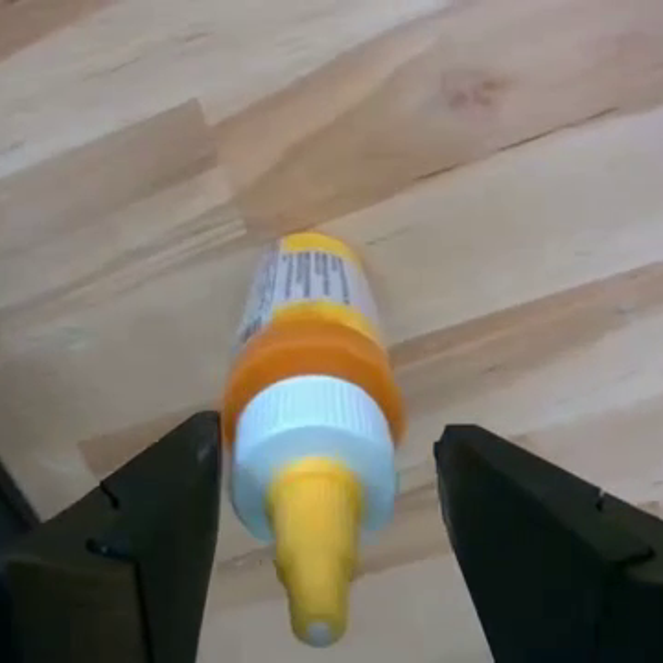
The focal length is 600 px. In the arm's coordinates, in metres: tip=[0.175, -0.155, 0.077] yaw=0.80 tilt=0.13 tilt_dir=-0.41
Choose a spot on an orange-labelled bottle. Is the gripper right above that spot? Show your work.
Orange-labelled bottle: pixel (310, 396)
Where the gripper would land: (336, 441)
Error right in the picture ≈ -0.006 m
Error up in the picture ≈ 0.014 m
Picture right, in the arm's axes = (cos(yaw), sin(yaw)) = (cos(0.80), sin(0.80)) = (0.697, 0.717)
Picture up, in the arm's axes = (-sin(yaw), cos(yaw)) = (-0.717, 0.697)
Move = error right × picture right + error up × picture up = -0.006 × (0.697, 0.717) + 0.014 × (-0.717, 0.697) = (-0.014, 0.005) m
Target = tip + move = (0.175, -0.155) + (-0.014, 0.005) = (0.161, -0.150) m
Distance to move = √((-0.014)² + 0.005²) = 0.015 m
Lined up (within 0.02 m)? 0.015 < 0.02, so yes
